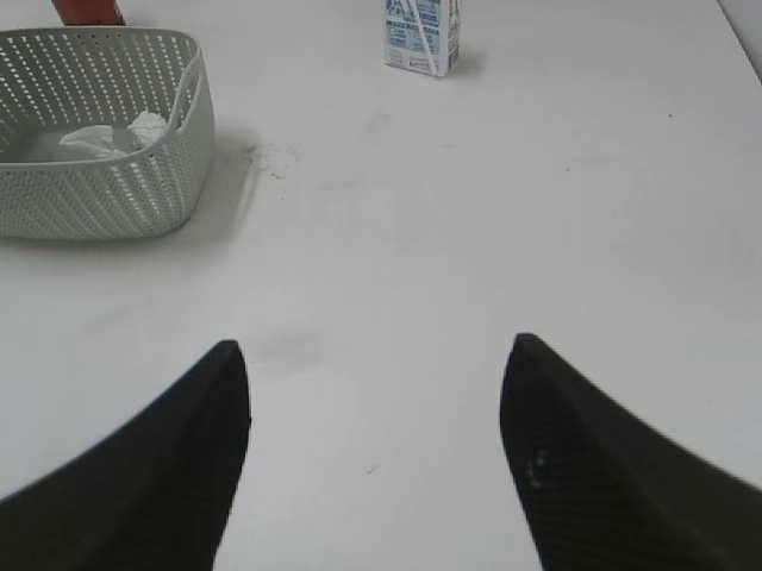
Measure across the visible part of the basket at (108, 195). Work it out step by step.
Real span ≈ 16.8 cm
Edges: (107, 26), (107, 238)
Apparent span = 238 - 26 = 212 px
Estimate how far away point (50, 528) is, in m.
0.06
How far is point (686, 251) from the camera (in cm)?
41.8
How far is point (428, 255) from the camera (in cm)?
42.9
